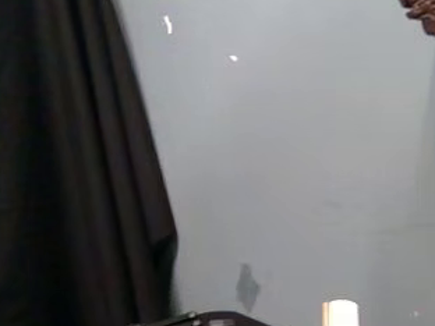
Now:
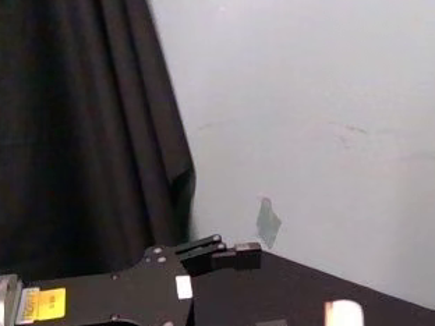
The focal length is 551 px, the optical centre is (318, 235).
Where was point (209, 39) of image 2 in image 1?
[194, 114]
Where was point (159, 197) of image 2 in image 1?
[142, 260]
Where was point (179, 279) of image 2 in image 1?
out of view
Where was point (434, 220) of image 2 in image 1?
[402, 291]
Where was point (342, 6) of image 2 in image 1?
[316, 91]
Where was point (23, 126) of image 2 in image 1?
[11, 192]
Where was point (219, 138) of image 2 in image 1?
[201, 206]
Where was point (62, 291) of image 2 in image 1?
out of view
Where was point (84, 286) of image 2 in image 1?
out of view
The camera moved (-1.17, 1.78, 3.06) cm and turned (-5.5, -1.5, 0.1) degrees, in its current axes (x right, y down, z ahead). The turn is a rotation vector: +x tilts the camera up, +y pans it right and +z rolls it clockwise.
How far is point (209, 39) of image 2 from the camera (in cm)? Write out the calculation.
In image 1: (194, 114)
Lens distortion: small
Without the rotation = (194, 114) rotated by (5.5, 1.5, -0.1) degrees = (206, 58)
Disparity in y = 58 - 39 = 19 px
Pixels from centre = 58 - 235 = -177 px
Depth = (focal length × move down - pixels from centre × move ahead) / disparity = (551 × 1.78 - (-177) × 3.06) / 19 = (980.78 - (-541.62)) / 19 = 1522.4 / 19 = 80.1 cm
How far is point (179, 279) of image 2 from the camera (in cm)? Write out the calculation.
In image 1: out of view, so can't triangulate
Depth by eye ≈ 33.4 cm
